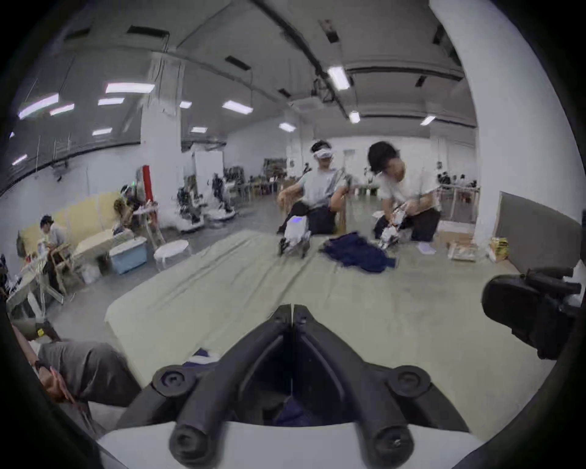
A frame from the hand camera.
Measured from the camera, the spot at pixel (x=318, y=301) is 535 millimeters away.
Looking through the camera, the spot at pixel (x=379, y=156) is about 935 millimeters away.
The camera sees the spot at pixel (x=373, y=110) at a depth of 6673 millimeters.
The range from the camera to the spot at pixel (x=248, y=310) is 512 millimeters.
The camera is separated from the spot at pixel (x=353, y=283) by 606 millimeters.
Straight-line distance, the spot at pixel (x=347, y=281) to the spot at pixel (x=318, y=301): 157 millimeters.
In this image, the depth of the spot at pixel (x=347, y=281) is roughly 624 millimeters.
